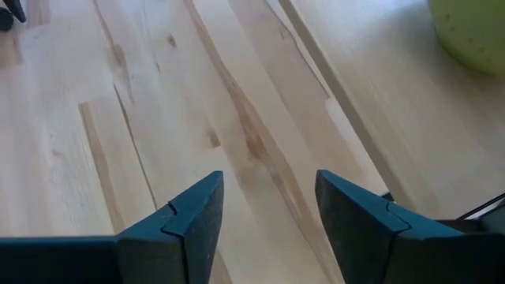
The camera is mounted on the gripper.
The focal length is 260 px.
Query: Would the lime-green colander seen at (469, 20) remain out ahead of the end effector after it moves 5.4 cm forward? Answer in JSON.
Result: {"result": false}
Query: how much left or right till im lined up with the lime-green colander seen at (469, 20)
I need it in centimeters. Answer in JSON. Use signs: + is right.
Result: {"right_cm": 9.0}
